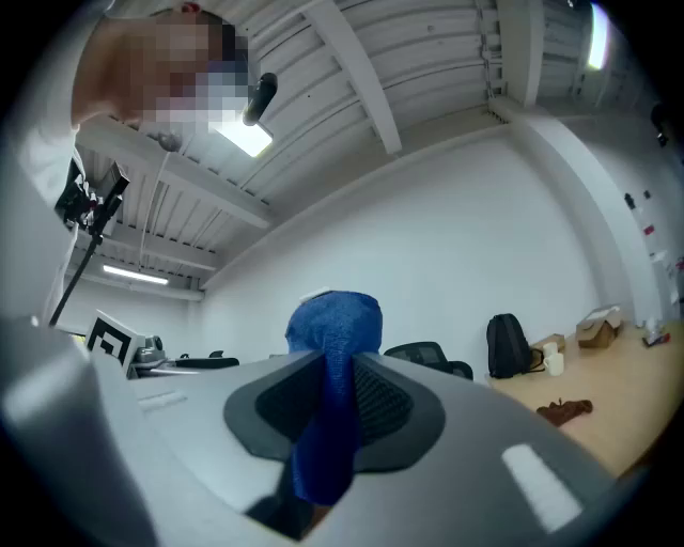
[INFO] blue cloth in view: yes
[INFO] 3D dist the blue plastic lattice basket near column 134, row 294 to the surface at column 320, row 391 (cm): not in this picture
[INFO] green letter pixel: not visible
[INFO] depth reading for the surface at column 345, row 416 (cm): 9.2
